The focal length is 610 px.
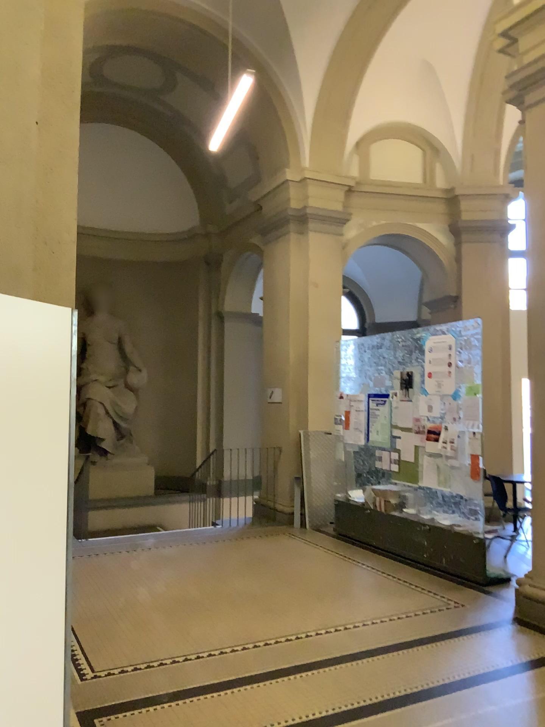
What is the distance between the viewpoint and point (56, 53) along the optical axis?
2.65 meters

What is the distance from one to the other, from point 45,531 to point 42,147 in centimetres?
159

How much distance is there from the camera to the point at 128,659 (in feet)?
12.3

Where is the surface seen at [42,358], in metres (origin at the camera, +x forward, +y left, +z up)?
(1.96, 0.74, -0.01)

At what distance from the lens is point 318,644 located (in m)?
4.06

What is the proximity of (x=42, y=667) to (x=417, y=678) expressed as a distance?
246 centimetres

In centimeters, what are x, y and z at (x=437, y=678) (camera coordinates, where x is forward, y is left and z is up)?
(357, -98, -190)

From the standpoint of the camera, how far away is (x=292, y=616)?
458cm

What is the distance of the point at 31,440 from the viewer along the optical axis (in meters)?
1.90

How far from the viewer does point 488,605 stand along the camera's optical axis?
4828 millimetres

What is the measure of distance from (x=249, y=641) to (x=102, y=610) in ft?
4.01

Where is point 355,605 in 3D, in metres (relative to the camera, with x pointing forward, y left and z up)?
(4.89, -0.67, -2.01)

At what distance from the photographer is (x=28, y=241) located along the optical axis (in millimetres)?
2430

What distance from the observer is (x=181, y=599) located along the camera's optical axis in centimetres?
491

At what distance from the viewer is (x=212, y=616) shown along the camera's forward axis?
4527mm
